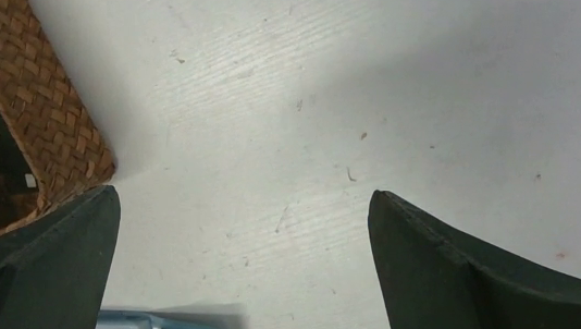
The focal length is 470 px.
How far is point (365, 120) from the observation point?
0.308m

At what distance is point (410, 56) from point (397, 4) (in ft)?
0.104

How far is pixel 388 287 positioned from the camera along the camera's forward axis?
5.19 inches

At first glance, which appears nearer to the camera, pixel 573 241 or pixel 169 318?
pixel 573 241

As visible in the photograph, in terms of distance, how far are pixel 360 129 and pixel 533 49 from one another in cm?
10.9

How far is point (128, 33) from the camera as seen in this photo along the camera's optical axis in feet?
1.038

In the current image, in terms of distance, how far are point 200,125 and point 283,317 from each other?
0.508 ft

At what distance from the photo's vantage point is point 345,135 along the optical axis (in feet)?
1.024

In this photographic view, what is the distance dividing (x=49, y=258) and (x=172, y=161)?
0.248 m

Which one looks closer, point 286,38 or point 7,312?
point 7,312

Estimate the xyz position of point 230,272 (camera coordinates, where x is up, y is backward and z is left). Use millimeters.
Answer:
(-81, -356, 46)

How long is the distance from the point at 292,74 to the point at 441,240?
0.220 meters

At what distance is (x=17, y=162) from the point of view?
0.355m

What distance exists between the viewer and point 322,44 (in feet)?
0.979

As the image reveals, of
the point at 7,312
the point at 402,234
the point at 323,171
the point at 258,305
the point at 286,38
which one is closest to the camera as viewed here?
the point at 7,312

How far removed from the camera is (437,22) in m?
0.284

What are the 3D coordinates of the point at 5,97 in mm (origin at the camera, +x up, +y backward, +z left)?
(40, -266, 170)

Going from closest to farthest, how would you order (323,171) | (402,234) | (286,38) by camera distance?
(402,234) < (286,38) < (323,171)

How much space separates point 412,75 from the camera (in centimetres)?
29.5

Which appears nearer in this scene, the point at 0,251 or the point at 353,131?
the point at 0,251

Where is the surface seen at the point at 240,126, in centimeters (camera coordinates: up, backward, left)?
(2.6, -32.2, 3.4)

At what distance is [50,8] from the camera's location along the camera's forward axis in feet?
1.050

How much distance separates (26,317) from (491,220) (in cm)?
28.7
